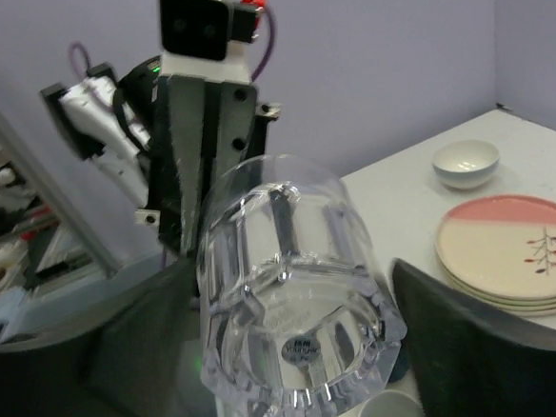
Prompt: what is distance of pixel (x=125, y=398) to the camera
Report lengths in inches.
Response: 3.7 inches

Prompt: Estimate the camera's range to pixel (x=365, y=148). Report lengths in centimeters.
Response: 91.2 centimeters

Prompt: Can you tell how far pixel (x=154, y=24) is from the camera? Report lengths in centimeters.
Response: 67.5 centimeters

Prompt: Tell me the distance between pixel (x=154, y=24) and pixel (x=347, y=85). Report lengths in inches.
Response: 16.0 inches

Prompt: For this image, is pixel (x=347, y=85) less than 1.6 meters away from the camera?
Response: yes

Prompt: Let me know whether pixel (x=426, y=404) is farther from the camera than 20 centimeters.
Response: no

